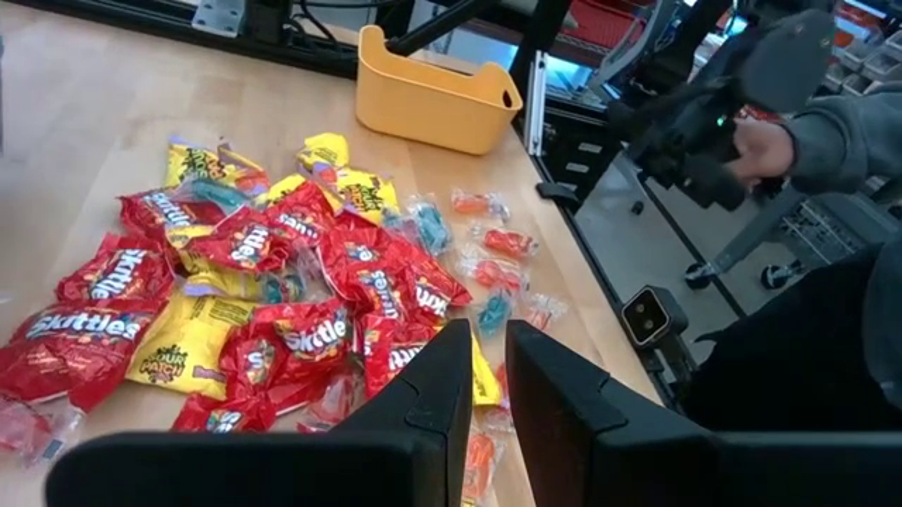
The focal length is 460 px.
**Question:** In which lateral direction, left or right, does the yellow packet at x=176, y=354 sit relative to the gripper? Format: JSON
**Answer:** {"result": "left"}

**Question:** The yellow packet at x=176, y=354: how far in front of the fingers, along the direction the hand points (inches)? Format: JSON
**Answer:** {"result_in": 5.7}

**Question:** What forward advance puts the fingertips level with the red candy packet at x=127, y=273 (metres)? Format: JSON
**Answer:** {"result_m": 0.177}

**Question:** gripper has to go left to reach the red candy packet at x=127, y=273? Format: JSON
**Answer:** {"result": true}

